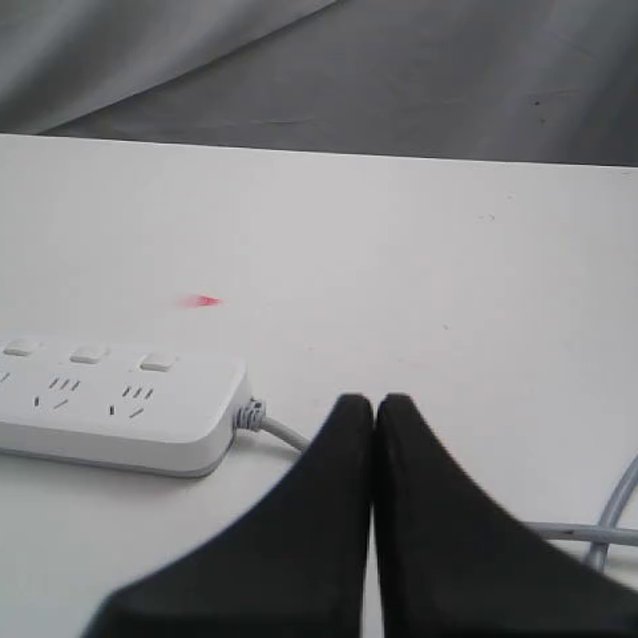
Would lining up on the power strip at pixel (x=81, y=403) mean heading right?
A) Yes
B) No
Answer: B
How far ahead of the fingertips, along the gripper's axis, is the power strip at pixel (x=81, y=403)?
A) 202 millimeters
B) 330 millimeters
Answer: A
